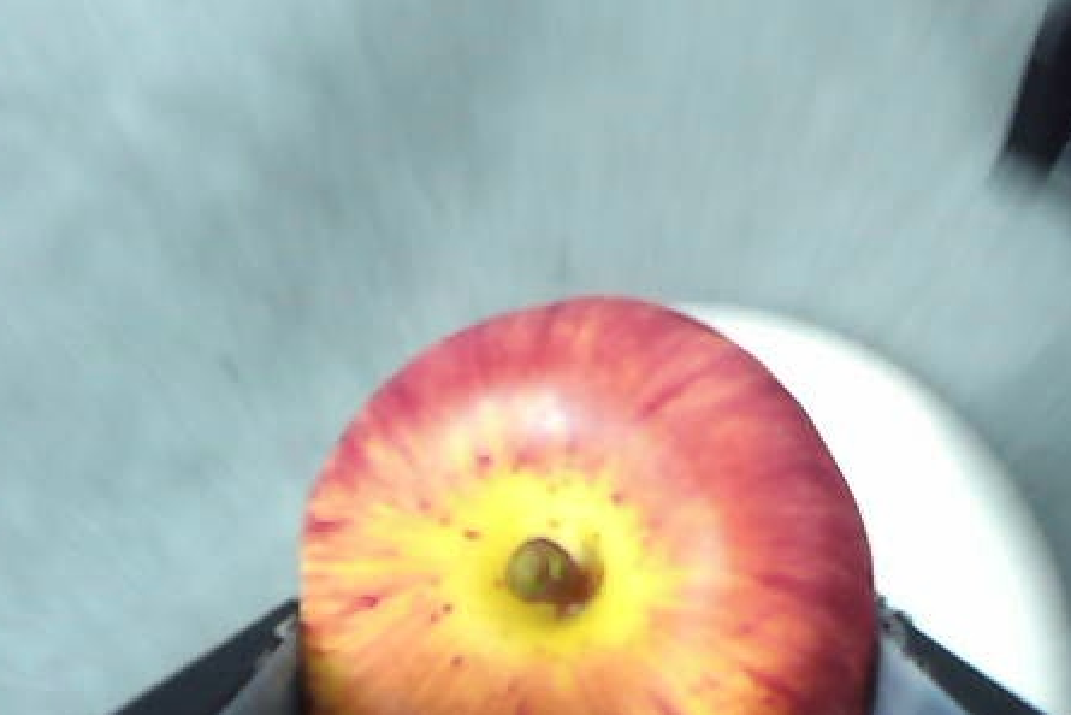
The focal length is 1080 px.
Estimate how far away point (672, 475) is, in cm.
11.4
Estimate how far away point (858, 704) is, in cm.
11.8
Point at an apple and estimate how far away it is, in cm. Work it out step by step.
Position in the image: (588, 571)
Edges: (302, 623), (871, 582)
Span in the image = sqrt((871 - 302)**2 + (623 - 582)**2) = 570 px
Real span ~ 6.2 cm
Depth = focal length * real span / span in the image = 1080 * 6.2 / 570 = 11.7 cm
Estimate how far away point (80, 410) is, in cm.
37.4
